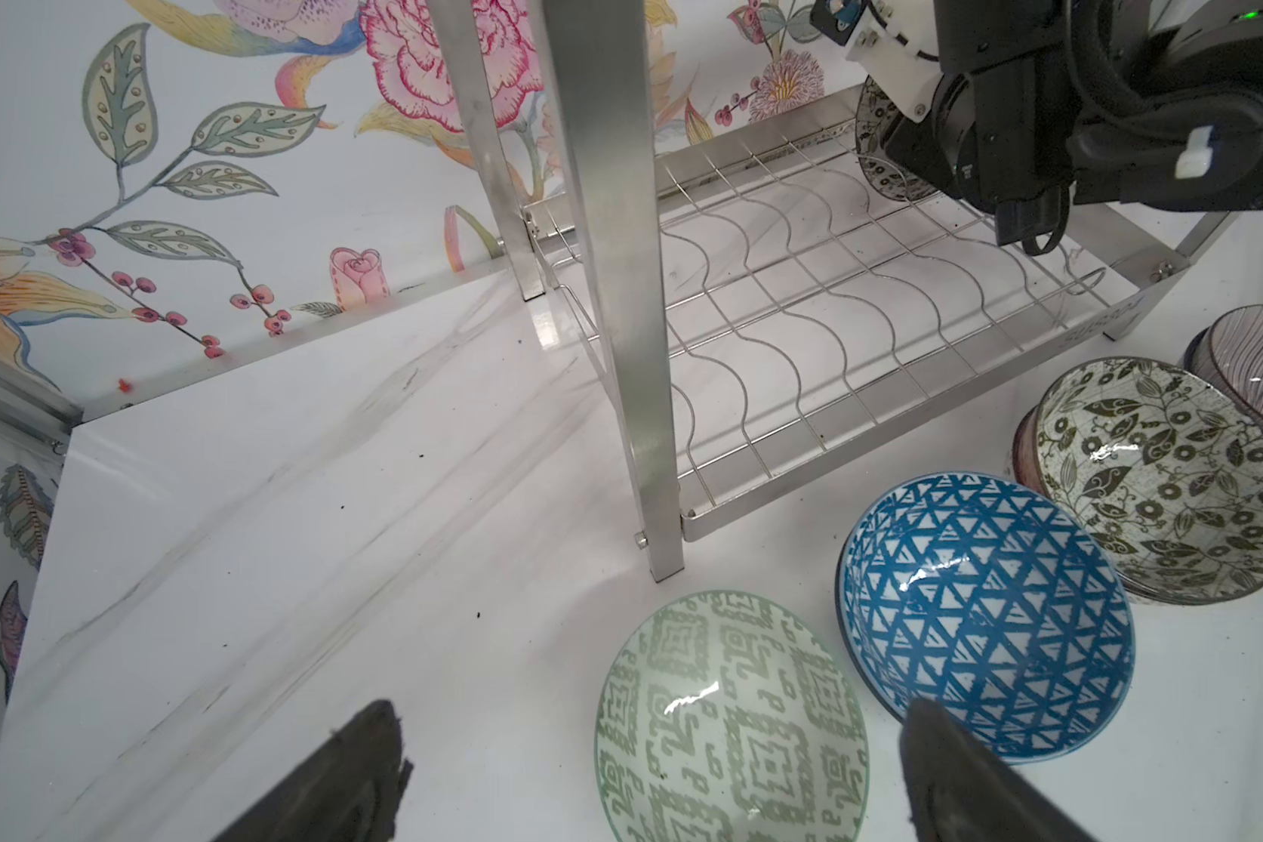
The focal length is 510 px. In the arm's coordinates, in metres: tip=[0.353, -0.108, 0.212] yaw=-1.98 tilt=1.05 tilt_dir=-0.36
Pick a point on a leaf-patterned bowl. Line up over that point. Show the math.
Leaf-patterned bowl: pixel (731, 757)
Where the gripper would land: (679, 773)
Offset right in the image ≈ 0.028 m
Offset up in the image ≈ 0.007 m
Image right, in the arm's axes = (cos(yaw), sin(yaw)) = (cos(-1.98), sin(-1.98)) = (-0.398, -0.917)
Image up, in the arm's axes = (-sin(yaw), cos(yaw)) = (0.917, -0.398)
Move = offset right × image right + offset up × image up = 0.028 × (-0.398, -0.917) + 0.007 × (0.917, -0.398) = (-0.005, -0.028) m
New position = tip + move = (0.353, -0.108) + (-0.005, -0.028) = (0.348, -0.136) m
Distance to move = √((-0.005)² + (-0.028)²) = 0.028 m
Lined up already (within 0.02 m)? 0.028 ≥ 0.02, so no
